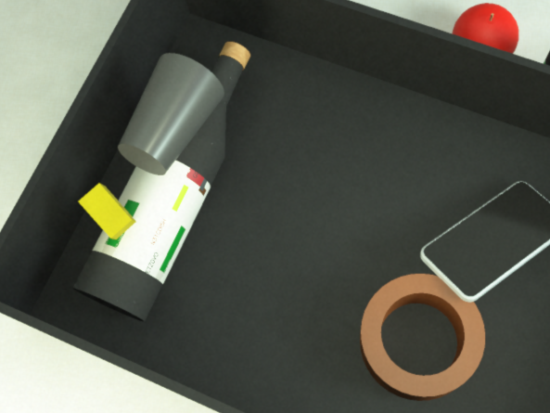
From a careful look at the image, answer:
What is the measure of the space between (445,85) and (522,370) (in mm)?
296

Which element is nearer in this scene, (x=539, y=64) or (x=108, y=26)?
(x=539, y=64)

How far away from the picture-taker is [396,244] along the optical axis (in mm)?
766

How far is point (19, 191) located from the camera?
0.825m

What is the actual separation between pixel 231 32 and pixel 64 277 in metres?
0.331

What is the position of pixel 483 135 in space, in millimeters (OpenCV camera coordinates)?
(221, -75, 796)

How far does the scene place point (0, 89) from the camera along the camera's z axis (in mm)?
869

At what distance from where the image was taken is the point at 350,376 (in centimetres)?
72.8

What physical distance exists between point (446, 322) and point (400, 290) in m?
0.071

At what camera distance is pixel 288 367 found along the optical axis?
28.95 inches

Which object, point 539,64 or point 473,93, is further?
point 473,93

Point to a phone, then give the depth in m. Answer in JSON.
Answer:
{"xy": [494, 240], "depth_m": 0.716}

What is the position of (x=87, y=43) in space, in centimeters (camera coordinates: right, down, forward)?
(-21.8, -19.0, 87.9)

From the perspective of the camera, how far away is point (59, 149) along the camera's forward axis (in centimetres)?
71.1

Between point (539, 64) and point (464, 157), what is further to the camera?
point (464, 157)

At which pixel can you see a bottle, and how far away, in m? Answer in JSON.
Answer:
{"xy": [160, 212], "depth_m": 0.723}

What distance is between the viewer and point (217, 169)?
0.771m

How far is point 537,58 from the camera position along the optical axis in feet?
2.703

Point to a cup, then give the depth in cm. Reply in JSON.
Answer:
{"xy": [170, 112], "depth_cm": 68.5}

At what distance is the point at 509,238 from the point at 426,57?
0.196 m
